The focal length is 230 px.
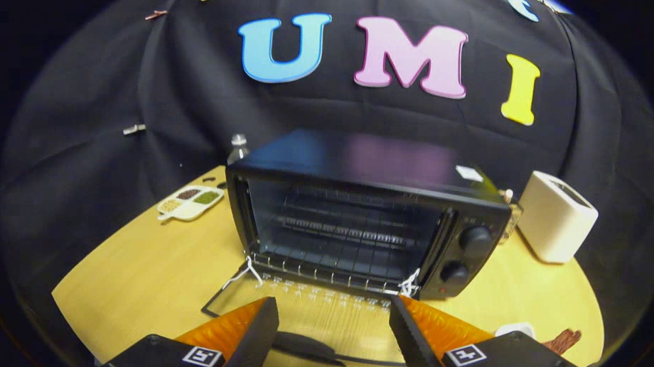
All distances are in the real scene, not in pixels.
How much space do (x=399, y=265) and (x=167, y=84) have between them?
3.422 ft

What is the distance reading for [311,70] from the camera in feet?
2.205

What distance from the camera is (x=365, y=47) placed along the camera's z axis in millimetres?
608

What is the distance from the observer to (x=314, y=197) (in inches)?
16.90

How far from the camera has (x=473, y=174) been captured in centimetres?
25.9

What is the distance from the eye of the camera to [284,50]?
0.646 meters

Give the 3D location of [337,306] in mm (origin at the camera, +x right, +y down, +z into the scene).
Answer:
(13, 184, 266)

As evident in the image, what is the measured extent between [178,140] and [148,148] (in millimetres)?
144

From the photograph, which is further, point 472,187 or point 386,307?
point 386,307

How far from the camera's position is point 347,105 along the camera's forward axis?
0.706 meters

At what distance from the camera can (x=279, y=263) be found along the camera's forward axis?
29.7 cm

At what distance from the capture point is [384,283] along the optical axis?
0.875ft

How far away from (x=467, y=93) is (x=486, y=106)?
86 millimetres

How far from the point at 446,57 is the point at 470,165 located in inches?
21.33

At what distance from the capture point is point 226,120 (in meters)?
0.761

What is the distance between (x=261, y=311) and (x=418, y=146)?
341 millimetres

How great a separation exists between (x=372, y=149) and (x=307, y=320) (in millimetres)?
278

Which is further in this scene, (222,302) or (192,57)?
(192,57)

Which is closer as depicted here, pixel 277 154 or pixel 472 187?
pixel 472 187

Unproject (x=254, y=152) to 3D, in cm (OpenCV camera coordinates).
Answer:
(-9.8, -4.9, 30.5)

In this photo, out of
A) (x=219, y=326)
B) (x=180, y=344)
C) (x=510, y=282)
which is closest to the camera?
(x=180, y=344)

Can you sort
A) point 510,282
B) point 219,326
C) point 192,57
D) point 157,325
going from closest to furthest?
1. point 219,326
2. point 157,325
3. point 510,282
4. point 192,57

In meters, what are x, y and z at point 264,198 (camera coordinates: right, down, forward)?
(-0.093, 0.024, 0.335)
